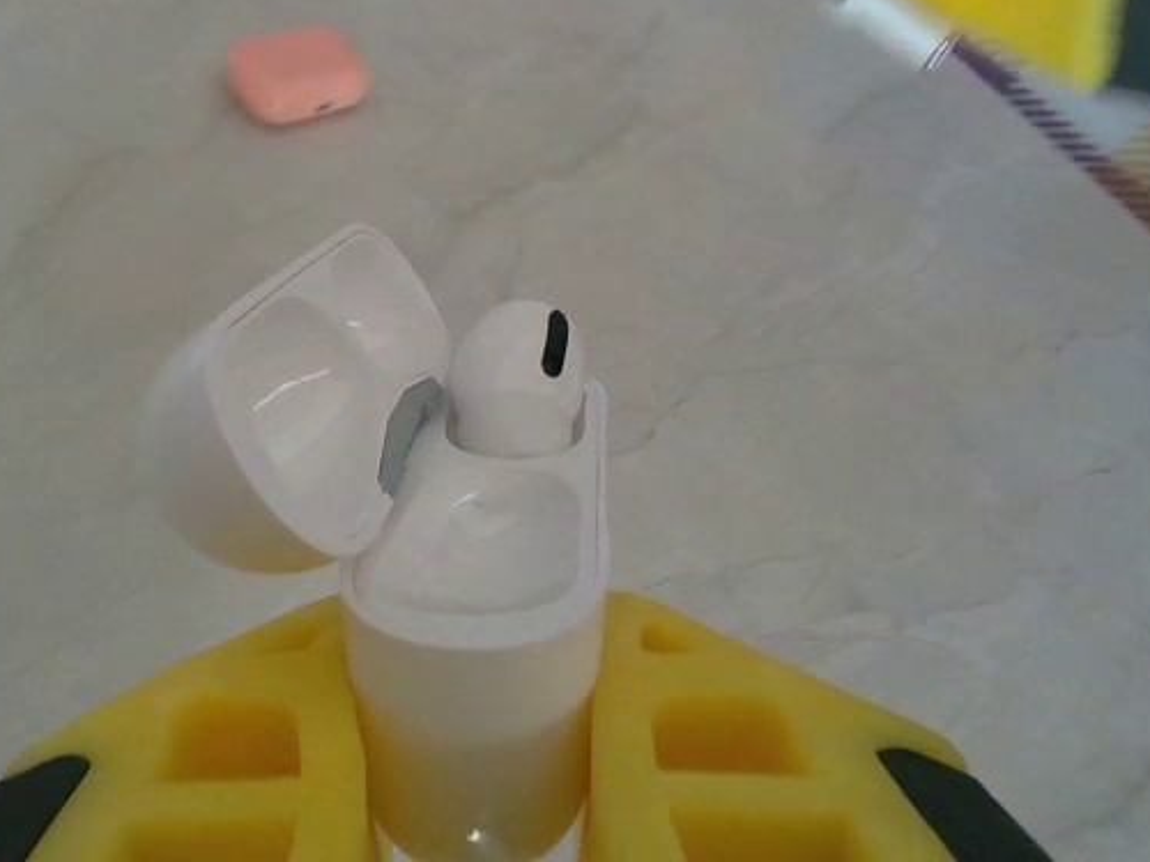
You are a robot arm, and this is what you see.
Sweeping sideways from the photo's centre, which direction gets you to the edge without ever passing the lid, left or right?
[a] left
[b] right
b
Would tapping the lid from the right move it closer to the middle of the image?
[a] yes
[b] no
b
